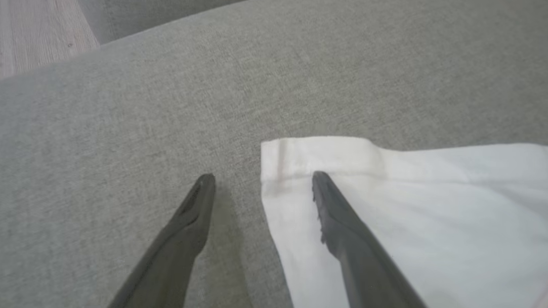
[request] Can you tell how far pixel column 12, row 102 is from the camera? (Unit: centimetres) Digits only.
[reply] 12.2
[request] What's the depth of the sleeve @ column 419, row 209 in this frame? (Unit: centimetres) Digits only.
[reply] 10.2
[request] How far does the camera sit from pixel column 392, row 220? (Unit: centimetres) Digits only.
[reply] 10.0
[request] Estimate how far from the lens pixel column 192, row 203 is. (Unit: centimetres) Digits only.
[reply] 8.7
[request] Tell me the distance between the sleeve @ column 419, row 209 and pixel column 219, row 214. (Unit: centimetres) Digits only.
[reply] 8.2
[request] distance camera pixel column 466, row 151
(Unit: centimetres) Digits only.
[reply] 11.1
